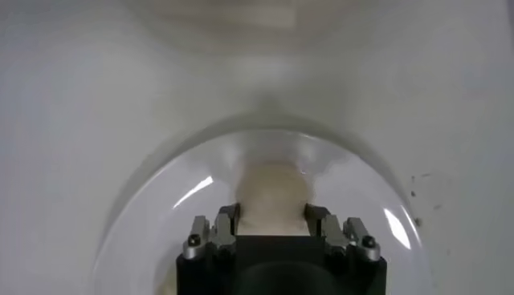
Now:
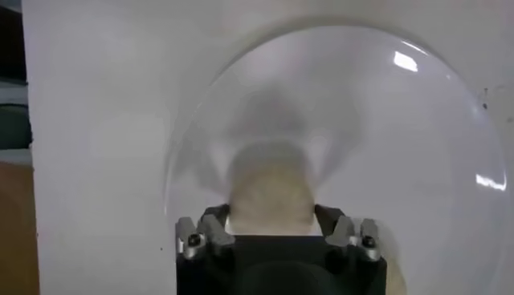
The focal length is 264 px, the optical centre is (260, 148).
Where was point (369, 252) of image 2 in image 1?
on the gripper
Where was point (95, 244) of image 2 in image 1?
out of view
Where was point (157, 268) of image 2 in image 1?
out of view
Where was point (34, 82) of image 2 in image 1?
out of view
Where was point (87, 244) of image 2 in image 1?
out of view
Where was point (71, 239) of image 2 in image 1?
out of view
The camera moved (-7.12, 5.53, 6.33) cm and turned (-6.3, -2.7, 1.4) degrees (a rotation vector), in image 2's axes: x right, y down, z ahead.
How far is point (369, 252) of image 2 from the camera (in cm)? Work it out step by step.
Same point in image 1: it moves with the camera, so can't triangulate
Depth ≈ 14.4 cm
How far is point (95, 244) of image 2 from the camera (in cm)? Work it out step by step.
Same point in image 1: out of view, so can't triangulate
Depth ≈ 24.0 cm
